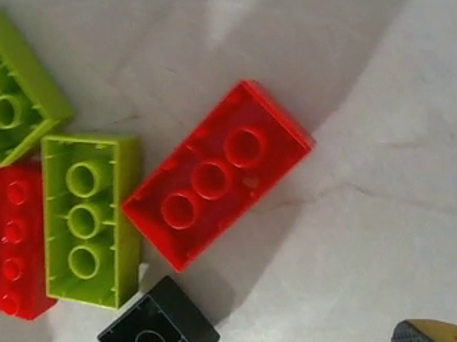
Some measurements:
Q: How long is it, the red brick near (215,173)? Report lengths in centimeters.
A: Somewhere around 6.6 cm.
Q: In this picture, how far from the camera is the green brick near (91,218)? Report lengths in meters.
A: About 0.206 m from the camera.
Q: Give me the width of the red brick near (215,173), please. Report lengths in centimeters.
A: Best guess: 3.2 cm.
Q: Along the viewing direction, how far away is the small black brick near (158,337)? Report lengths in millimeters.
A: Close to 194 mm.
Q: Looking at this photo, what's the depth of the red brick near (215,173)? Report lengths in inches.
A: 7.2 in.
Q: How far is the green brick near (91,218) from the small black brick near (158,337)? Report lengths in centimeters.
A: Estimated: 5.1 cm.
